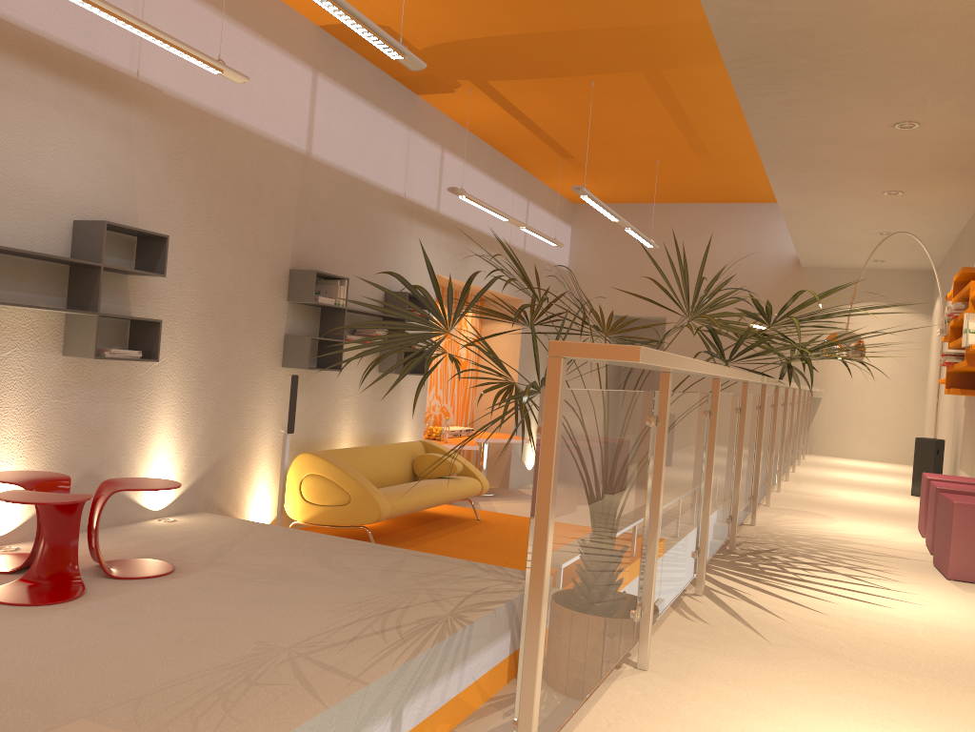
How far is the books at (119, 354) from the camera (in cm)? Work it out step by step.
Edge pixels: (96, 352), (142, 355)
True size: about 27.4 cm
Size in the image = sqrt((142 - 96)^2 + (355 - 352)^2) = 46 px
Focal length: about 840 px
Depth = focal length * true size / size in the image = 840 * 27.4 / 46 = 500.3 cm
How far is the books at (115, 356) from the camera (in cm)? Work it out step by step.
Edge pixels: (96, 355), (142, 356)
True size: about 27.1 cm
Size in the image = sqrt((142 - 96)^2 + (356 - 355)^2) = 46 px
Depth = focal length * true size / size in the image = 840 * 27.1 / 46 = 494.9 cm
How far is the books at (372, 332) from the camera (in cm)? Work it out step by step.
Edge pixels: (355, 332), (386, 332)
True size: about 28.8 cm
Size in the image = 386 - 355 = 31 px
Depth = focal length * true size / size in the image = 840 * 28.8 / 31 = 780.4 cm
